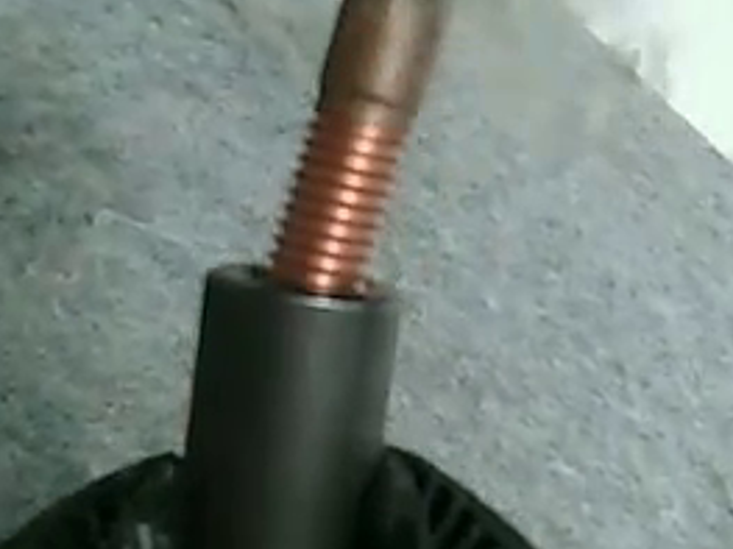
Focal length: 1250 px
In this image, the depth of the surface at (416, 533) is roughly 11 cm.
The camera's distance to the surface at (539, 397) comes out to 32 cm.
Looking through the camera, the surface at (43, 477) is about 22 cm away.
